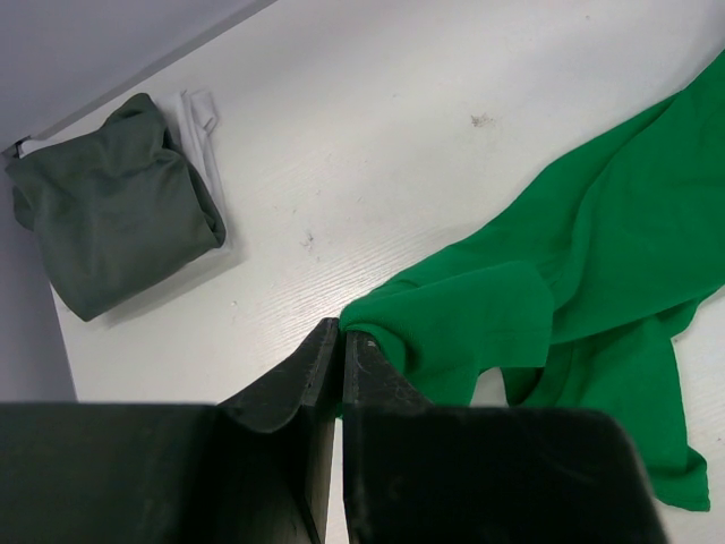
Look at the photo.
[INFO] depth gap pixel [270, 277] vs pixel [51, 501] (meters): 0.395
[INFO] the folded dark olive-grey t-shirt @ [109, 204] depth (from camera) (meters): 0.408
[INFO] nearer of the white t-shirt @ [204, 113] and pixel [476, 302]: pixel [476, 302]
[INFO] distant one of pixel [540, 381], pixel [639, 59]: pixel [639, 59]
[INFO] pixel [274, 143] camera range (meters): 0.457
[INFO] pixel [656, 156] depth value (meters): 0.354
